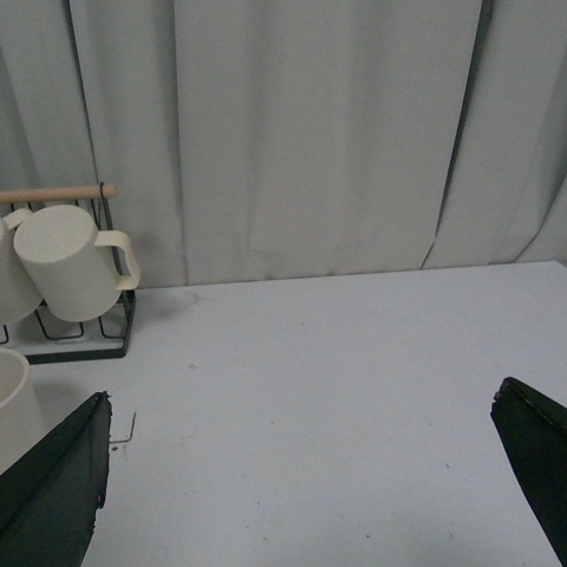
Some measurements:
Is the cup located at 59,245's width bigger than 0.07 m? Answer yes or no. Yes
